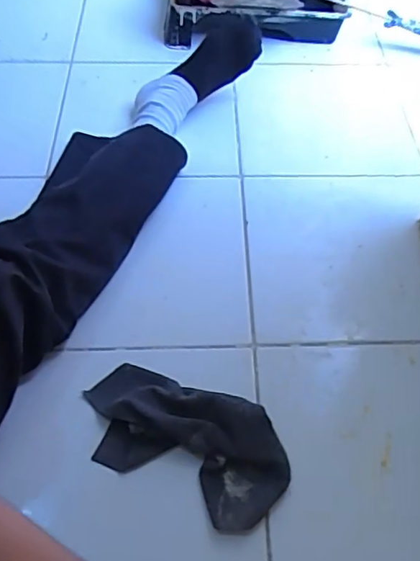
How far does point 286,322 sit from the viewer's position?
0.715 metres

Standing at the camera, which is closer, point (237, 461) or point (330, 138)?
point (237, 461)

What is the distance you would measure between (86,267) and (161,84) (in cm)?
35.9

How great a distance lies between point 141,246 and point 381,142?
580mm

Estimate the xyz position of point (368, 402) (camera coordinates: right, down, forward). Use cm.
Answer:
(18.5, 14.2, 64.5)

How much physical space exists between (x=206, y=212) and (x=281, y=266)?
141mm

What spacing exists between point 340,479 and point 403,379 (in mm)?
141

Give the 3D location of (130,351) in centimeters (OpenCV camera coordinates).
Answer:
(-9.7, 8.6, 68.8)

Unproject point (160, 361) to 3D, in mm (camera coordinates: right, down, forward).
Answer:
(-60, 98, 677)

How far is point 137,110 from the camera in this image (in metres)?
0.867

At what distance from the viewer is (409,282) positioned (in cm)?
75.0

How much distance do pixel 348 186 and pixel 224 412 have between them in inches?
16.92

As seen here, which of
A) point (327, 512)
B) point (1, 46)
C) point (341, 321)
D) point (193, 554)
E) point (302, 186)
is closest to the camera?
point (193, 554)

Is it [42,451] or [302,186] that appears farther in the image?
[302,186]

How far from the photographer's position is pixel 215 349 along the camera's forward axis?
0.689m

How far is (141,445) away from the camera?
61.0 cm

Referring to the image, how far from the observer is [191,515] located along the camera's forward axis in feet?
1.924

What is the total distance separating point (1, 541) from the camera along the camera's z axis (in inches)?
11.95

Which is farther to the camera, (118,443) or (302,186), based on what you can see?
(302,186)

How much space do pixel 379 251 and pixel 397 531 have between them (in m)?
0.363

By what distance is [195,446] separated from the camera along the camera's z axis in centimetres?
60.2

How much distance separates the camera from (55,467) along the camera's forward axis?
24.02 inches

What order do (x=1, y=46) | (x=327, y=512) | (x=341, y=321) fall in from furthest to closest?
(x=1, y=46) > (x=341, y=321) > (x=327, y=512)
